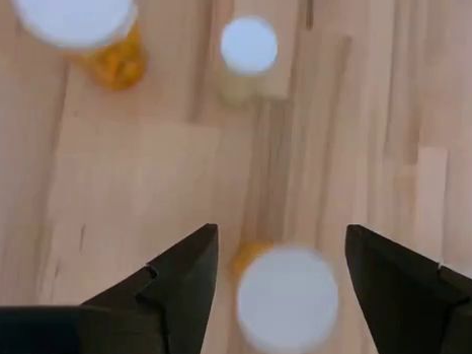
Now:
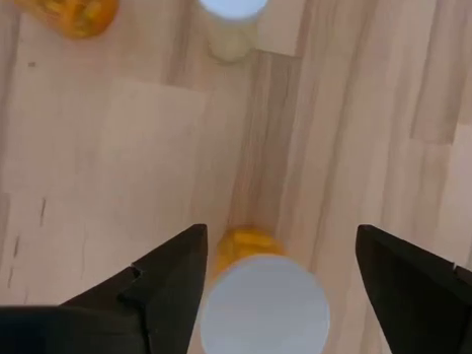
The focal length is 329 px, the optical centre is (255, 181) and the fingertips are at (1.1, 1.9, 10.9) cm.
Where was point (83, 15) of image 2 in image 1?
[123, 73]
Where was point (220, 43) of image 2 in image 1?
[232, 91]
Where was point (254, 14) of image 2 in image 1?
[266, 70]
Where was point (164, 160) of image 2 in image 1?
[186, 186]
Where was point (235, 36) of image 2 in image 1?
[245, 85]
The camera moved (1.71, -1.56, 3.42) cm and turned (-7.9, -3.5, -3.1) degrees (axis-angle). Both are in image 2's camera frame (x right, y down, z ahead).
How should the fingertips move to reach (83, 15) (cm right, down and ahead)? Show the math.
Match in image 1: (123, 73)
Lens distortion: small
Corrected for the turn = (123, 73) rotated by (7.9, 3.5, 3.1) degrees = (146, 16)
Disparity in x = 146 - 83 = 63 px
Pixels from centre = 146 - 255 = -109 px
Depth = (focal length * move right - pixels from centre * move ahead) / disparity = (329 * 1.71 - (-109) * 3.42) / 63 = (562.59 - (-372.78)) / 63 = 935.37 / 63 = 14.8 cm
Right of the camera = (x - centre x) * depth / focal length = (83 - 255) * 14.8 / 329 = -7.7 cm
Down from the camera = (y - centre y) * depth / focal length = (15 - 181) * 14.8 / 329 = -7.5 cm
From the fingertips = (right, down, depth) - fingertips = (-7.7, -7.5, 14.8) - (1.1, 1.9, 10.9) = (-8.8, -9.4, 3.9) cm
Between the fingers? no
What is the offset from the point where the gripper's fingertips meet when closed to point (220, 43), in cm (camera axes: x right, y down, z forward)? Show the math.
Match in image 1: (232, 91)
Lens distortion: small
Corrected for the turn = (232, 91) rotated by (7.9, 3.5, 3.1) degrees = (258, 40)
Disparity in x = 258 - 220 = 38 px
Pixels from centre = 258 - 255 = 3 px
Depth = (focal length * move right - pixels from centre * move ahead) / disparity = (329 * 1.71 - 3 * 3.42) / 38 = (562.59 - 10.26) / 38 = 552.33 / 38 = 14.5 cm
Right of the camera = (x - centre x) * depth / focal length = (220 - 255) * 14.5 / 329 = -1.5 cm
Down from the camera = (y - centre y) * depth / focal length = (43 - 181) * 14.5 / 329 = -6.1 cm
From the fingertips = (right, down, depth) - fingertips = (-1.5, -6.1, 14.5) - (1.1, 1.9, 10.9) = (-2.6, -8.0, 3.6) cm
Between the fingers? no
